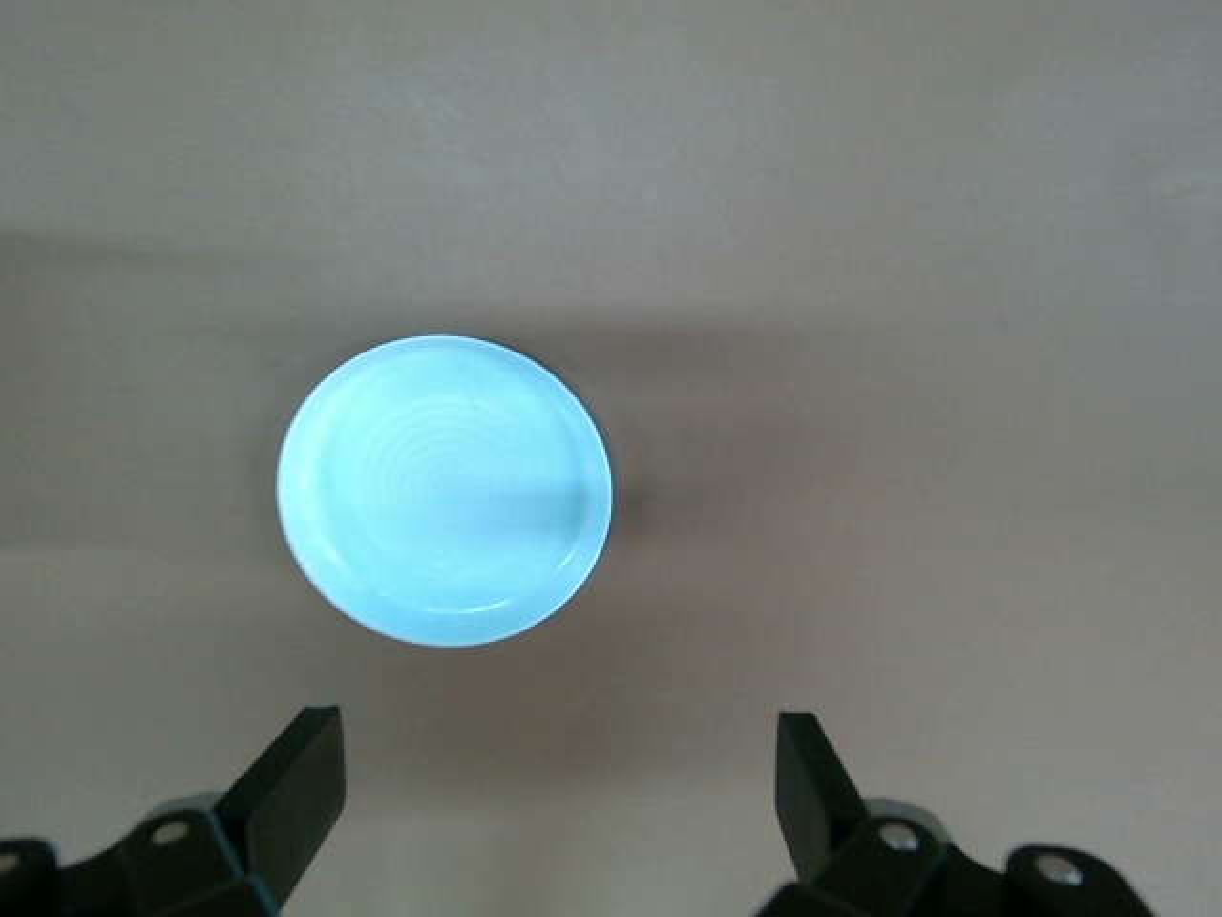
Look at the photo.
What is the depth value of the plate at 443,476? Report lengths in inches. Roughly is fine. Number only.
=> 17
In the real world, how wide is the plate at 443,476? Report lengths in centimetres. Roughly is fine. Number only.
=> 19
